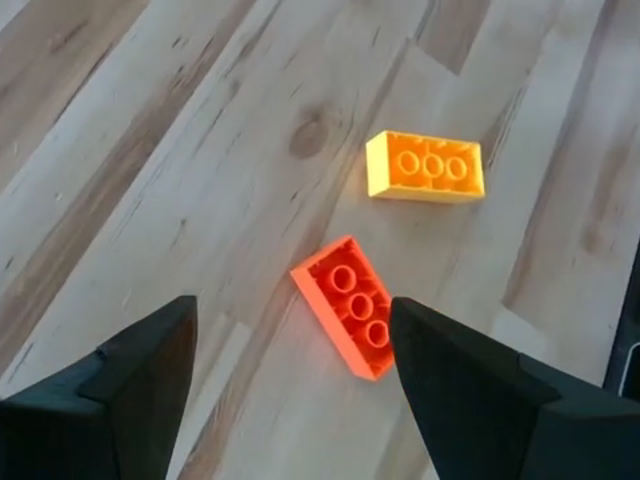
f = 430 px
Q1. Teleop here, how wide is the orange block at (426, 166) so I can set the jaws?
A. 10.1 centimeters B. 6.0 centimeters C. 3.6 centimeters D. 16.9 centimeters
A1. C

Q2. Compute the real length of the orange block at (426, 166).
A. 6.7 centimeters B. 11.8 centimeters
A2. A

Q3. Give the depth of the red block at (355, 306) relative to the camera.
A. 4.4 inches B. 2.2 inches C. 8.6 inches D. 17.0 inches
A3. C

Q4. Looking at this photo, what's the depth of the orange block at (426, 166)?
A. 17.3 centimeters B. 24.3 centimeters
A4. B

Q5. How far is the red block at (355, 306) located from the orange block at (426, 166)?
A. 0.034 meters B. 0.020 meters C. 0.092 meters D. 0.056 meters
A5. C

